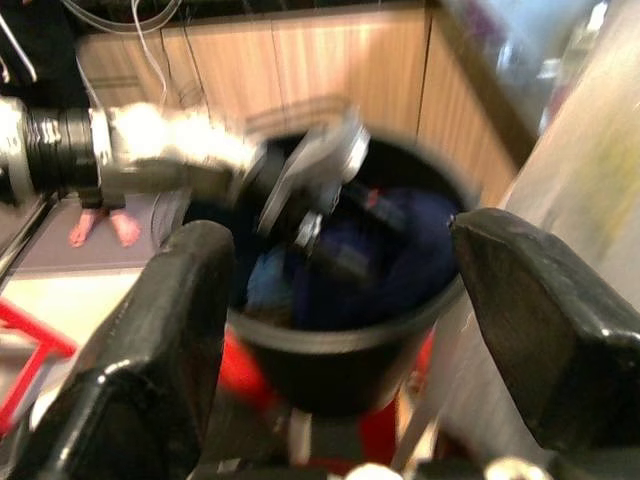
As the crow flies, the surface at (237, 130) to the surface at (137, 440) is 27 centimeters.
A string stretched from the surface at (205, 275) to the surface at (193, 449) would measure 3 centimeters.
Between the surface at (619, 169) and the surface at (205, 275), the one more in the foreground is the surface at (205, 275).
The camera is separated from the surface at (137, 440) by 6 centimeters.
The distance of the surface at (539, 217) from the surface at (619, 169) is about 8 centimeters.
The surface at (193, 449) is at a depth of 7 centimeters.
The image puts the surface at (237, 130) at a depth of 31 centimeters.
